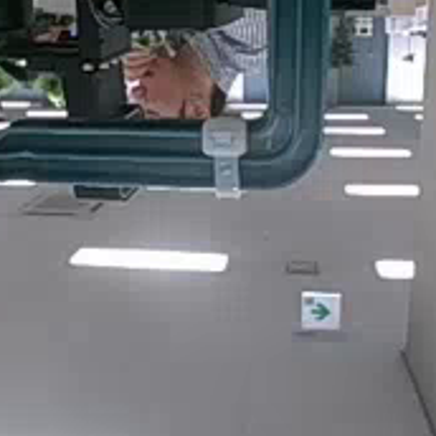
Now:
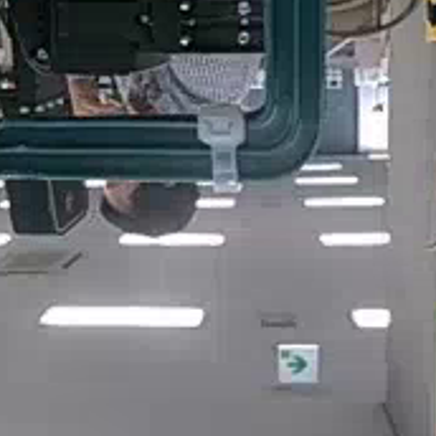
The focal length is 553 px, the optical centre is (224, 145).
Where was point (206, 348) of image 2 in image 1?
[230, 293]
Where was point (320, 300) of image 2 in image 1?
[344, 250]
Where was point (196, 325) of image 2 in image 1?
[221, 270]
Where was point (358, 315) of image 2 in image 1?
[382, 266]
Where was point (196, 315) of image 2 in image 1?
[221, 261]
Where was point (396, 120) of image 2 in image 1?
[433, 73]
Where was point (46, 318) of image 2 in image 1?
[75, 258]
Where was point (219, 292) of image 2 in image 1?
[244, 239]
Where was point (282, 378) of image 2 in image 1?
[304, 324]
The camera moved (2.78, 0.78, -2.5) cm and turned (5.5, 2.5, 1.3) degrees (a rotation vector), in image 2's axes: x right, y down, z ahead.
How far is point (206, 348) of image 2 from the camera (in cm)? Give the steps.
In image 1: (230, 293)
Lens distortion: small
With the camera's turn undone = (230, 293) rotated by (-5.5, -2.5, -1.3) degrees = (210, 352)
Parallax in x = 210 - 206 = 4 px, too small to triangulate
Depth ≈ 335.2 cm
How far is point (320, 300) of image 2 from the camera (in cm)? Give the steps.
In image 1: (344, 250)
Lens distortion: small
With the camera's turn undone = (344, 250) rotated by (-5.5, -2.5, -1.3) degrees = (324, 302)
Parallax in x = 324 - 320 = 4 px, too small to triangulate
Depth ≈ 367.0 cm
